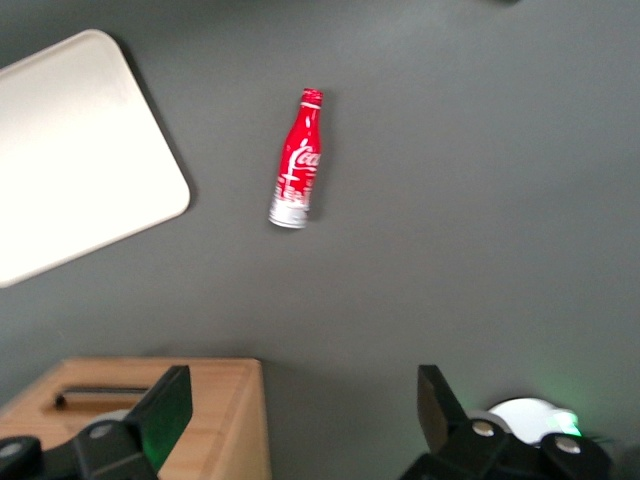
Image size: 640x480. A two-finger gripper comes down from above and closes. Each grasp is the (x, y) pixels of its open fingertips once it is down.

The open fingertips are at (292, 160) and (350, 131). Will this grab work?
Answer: No

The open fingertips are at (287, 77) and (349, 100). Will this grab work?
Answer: No

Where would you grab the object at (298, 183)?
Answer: [[275, 153], [325, 165]]

